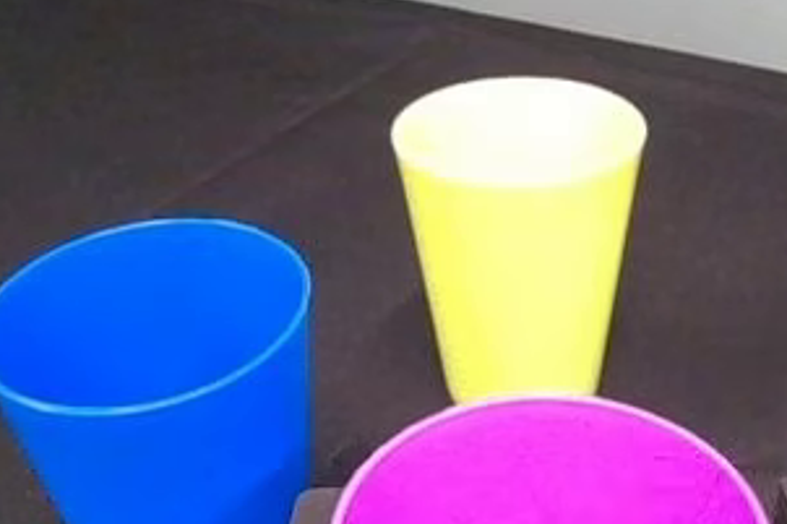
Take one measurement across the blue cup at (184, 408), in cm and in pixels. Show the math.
Actual size ~ 5.5 cm
Opposite edges: (47, 488), (307, 338)
Size in the image = sqrt((307 - 47)**2 + (488 - 338)**2) = 300 px
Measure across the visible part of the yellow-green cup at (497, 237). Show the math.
Actual size ~ 5.4 cm
Opposite edges: (414, 243), (627, 230)
Size in the image = sqrt((627 - 414)**2 + (243 - 230)**2) = 213 px
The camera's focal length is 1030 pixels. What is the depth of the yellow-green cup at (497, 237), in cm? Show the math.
Distance from the camera = focal length * actual size / size in the image = 1030 * 5.4 / 213 = 26.1 cm
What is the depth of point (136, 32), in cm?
54.4
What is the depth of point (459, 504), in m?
0.18
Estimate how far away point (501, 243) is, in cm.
24.3
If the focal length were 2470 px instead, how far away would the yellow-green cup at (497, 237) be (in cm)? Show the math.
Distance from the camera = focal length * actual size / size in the image = 2470 * 5.4 / 213 = 62.6 cm
